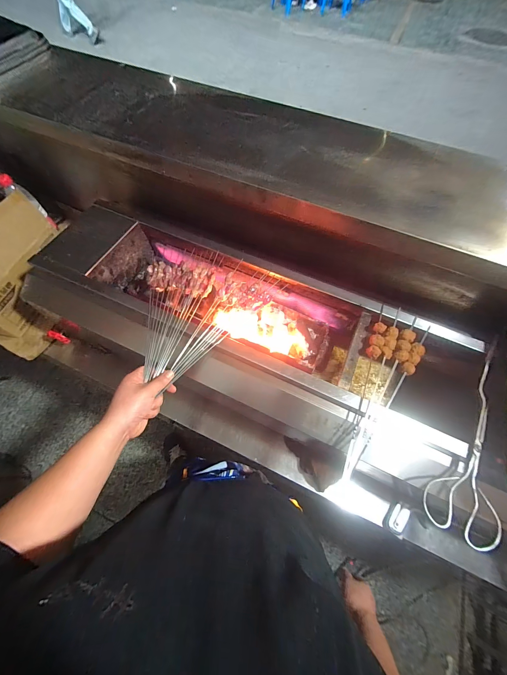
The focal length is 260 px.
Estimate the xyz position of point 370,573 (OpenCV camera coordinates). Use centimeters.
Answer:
(51.6, 104.3, 115.9)

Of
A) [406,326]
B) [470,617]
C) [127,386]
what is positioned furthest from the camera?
[470,617]

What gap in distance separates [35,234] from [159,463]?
1091mm

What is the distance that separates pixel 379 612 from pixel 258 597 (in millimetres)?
1363

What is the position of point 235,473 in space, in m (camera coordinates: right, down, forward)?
(-0.038, 0.285, 0.553)

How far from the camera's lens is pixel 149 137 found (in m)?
0.53

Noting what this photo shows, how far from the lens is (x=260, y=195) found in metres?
0.48

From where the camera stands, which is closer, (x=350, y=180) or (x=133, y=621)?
(x=133, y=621)

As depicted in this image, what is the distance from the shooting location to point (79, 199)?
1.00m

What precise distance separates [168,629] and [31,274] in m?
0.71

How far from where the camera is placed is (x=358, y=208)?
1.500 feet

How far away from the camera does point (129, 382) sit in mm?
446

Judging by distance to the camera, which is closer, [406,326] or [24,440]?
[406,326]

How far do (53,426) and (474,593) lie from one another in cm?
215.8

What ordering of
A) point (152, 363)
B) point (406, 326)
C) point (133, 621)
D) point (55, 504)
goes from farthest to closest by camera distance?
1. point (406, 326)
2. point (152, 363)
3. point (55, 504)
4. point (133, 621)

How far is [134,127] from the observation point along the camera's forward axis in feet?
1.78

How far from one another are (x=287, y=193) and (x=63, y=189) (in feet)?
3.03

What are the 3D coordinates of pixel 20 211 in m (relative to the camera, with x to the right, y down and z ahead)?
(-0.630, -0.342, 0.711)

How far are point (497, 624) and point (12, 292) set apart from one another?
7.042 feet

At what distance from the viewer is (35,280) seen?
24.27 inches

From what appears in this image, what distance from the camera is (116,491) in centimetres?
125.2

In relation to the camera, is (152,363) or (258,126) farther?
(258,126)

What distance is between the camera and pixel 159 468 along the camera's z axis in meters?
1.30
